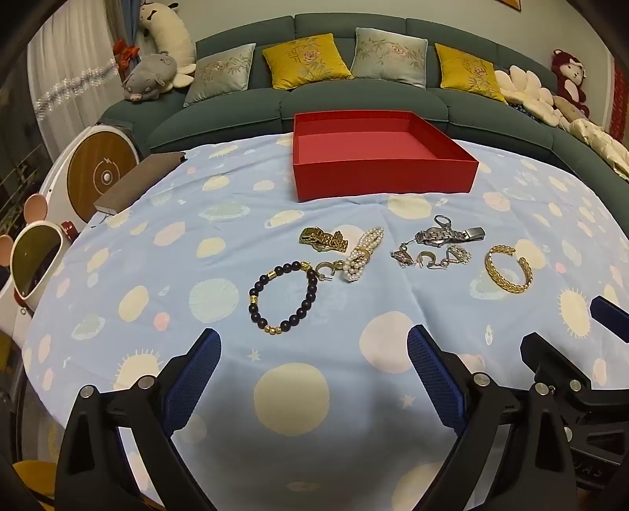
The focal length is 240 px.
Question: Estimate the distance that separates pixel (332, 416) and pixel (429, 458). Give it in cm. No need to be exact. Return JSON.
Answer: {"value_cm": 7}

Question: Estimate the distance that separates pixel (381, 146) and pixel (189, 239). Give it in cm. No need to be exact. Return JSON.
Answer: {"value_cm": 34}

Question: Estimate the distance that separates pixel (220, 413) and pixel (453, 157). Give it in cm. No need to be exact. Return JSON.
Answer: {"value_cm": 41}

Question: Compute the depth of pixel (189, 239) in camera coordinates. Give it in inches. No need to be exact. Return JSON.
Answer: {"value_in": 10}

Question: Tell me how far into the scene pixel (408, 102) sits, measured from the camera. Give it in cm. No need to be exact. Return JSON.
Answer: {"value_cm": 77}

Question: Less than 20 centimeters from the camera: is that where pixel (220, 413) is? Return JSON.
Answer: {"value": true}

